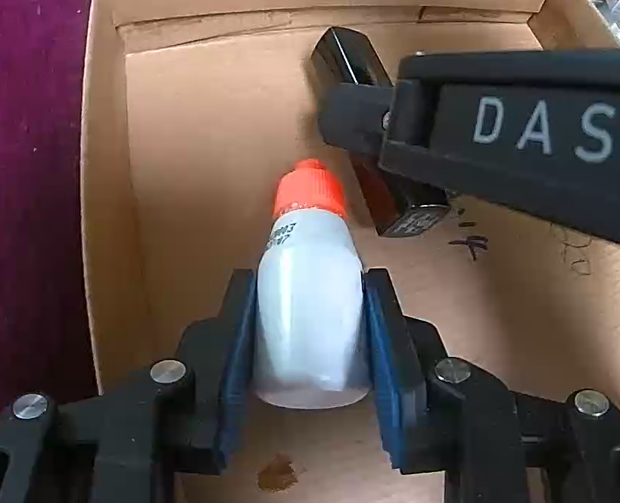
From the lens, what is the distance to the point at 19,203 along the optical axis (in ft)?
0.439

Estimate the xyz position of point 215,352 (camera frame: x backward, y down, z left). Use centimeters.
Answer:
(-9.2, 2.1, 1.9)

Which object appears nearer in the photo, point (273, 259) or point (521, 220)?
point (273, 259)

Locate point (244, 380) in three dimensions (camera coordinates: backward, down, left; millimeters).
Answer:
(-96, 28, 14)

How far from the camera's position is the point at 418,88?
2.67 inches

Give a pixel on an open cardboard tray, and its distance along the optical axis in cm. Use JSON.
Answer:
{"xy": [105, 149], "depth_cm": 12.1}

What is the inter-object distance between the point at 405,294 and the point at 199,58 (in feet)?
0.368

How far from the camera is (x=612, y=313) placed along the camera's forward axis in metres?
0.154

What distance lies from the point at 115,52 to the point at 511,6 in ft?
0.584

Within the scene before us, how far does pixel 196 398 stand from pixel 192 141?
3.77 inches

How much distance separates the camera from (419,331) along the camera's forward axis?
9.9 cm

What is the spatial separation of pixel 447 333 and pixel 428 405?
0.063m

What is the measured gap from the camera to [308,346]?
4.01 inches

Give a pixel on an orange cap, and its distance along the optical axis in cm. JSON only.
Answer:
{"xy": [307, 190], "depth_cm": 12.7}

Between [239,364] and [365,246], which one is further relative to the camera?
[365,246]

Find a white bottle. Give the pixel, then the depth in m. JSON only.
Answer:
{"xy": [307, 308], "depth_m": 0.105}

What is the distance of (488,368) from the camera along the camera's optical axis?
0.458 feet

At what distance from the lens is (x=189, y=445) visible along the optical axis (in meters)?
0.073

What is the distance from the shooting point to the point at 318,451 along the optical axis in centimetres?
12.5

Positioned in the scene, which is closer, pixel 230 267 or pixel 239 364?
pixel 239 364
